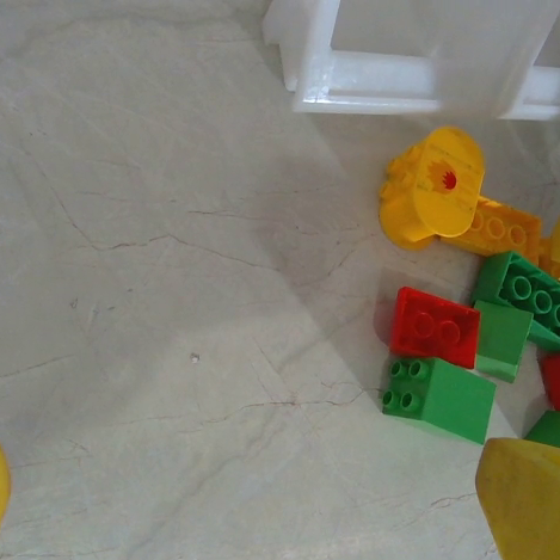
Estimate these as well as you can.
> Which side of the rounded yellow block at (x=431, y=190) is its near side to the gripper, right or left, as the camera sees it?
left
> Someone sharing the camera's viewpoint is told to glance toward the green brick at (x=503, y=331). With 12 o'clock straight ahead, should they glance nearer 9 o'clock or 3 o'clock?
3 o'clock
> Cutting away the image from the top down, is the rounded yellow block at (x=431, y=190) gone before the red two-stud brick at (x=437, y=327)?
yes
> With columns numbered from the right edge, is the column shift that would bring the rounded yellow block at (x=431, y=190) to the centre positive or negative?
positive
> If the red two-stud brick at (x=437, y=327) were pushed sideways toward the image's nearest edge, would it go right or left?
right
